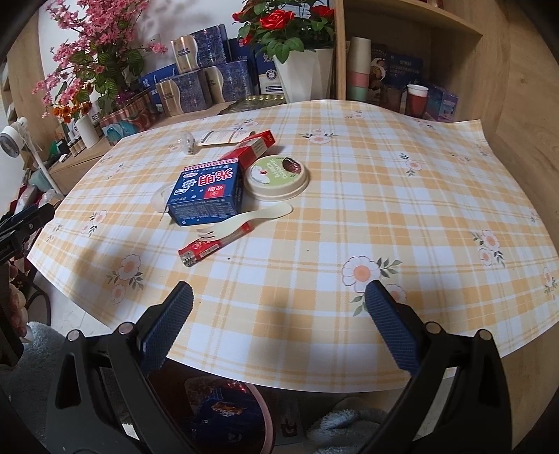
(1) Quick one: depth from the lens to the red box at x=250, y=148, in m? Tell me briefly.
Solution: The red box at x=250, y=148 sits 0.290 m from the camera.
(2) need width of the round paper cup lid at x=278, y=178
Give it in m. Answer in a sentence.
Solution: The width of the round paper cup lid at x=278, y=178 is 0.085 m.
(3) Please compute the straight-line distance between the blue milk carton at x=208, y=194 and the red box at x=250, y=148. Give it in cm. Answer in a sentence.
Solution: The Euclidean distance from the blue milk carton at x=208, y=194 to the red box at x=250, y=148 measures 10.5 cm.
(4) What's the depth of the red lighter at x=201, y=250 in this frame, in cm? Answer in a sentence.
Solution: Looking through the camera, the red lighter at x=201, y=250 is about 21.2 cm away.
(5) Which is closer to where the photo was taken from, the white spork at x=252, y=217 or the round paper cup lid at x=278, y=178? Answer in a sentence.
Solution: Of the round paper cup lid at x=278, y=178 and the white spork at x=252, y=217, the one nearer the lens is the white spork.
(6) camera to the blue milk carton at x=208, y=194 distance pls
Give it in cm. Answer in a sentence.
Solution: The blue milk carton at x=208, y=194 appears at a camera distance of 22.4 cm.
